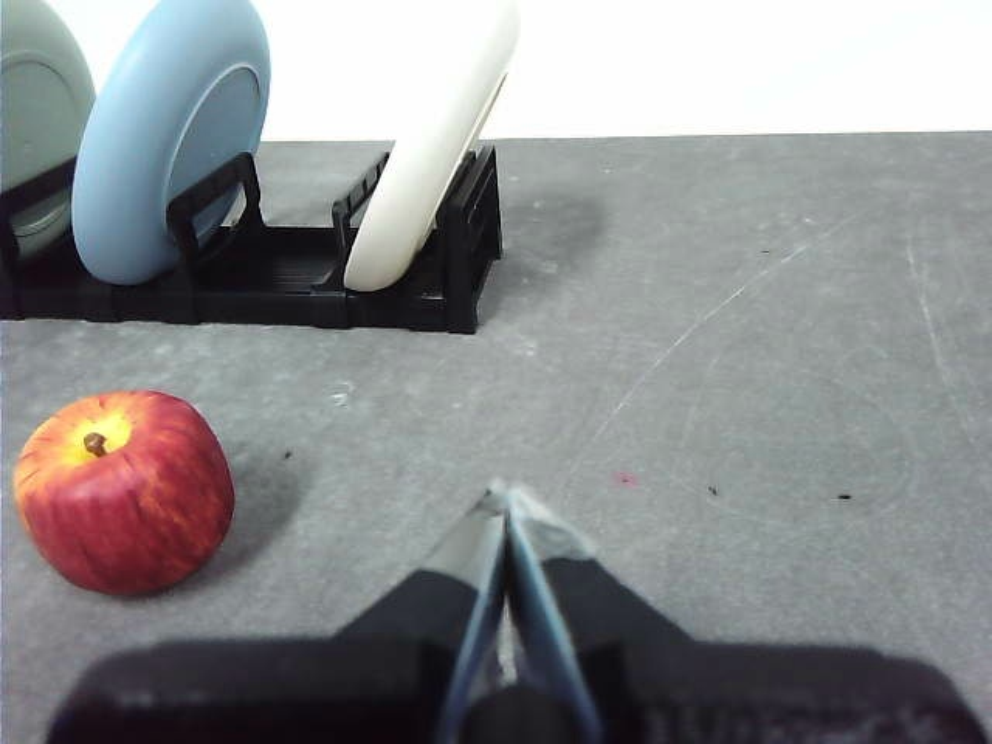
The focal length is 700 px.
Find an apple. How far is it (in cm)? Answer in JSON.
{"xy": [121, 479], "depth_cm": 23.2}
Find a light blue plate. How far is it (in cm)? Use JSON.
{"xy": [180, 107], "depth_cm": 36.9}
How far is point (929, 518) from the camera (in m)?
0.279
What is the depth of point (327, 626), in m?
0.253
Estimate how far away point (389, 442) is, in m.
0.336
